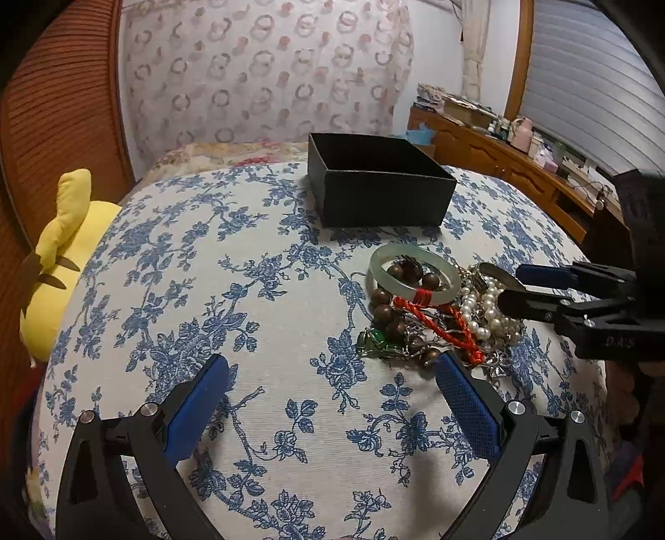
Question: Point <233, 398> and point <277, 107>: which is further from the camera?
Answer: Point <277, 107>

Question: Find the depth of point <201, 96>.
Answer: 136.8cm

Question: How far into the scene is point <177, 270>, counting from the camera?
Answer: 18.0cm

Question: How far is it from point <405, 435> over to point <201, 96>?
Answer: 220.7cm

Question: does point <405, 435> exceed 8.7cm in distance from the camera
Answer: Yes

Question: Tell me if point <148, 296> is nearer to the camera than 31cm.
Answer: Yes

